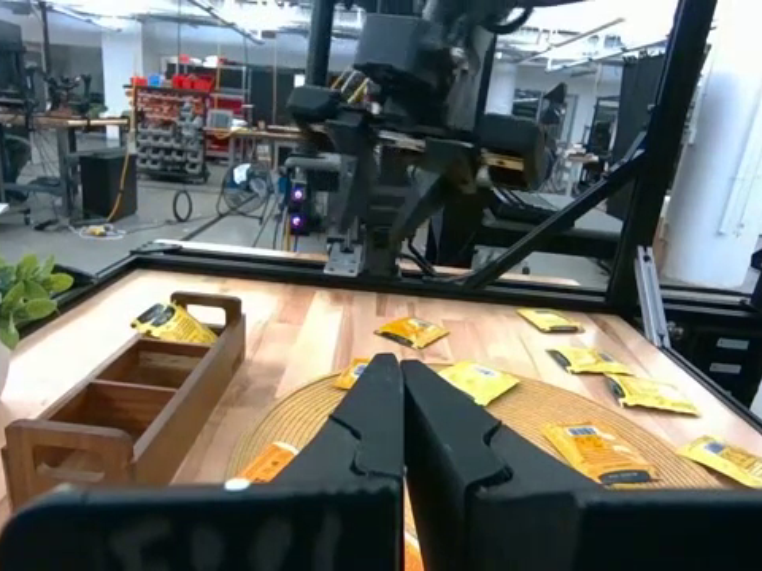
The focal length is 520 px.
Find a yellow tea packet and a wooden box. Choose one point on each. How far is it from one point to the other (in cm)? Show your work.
Yellow tea packet: pixel (637, 390), depth ≈ 55.8 cm
Wooden box: pixel (111, 436), depth ≈ 29.8 cm
Offset in the image plane ≈ 44.9 cm
Depth offset = 55.8 - 29.8 = 26.0 cm
Total distance = √(offset in the image plane² + depth offset²) = √(44.9² + 26.0²) = 51.9 cm
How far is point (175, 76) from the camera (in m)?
4.246
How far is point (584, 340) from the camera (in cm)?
68.2
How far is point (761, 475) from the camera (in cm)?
42.9
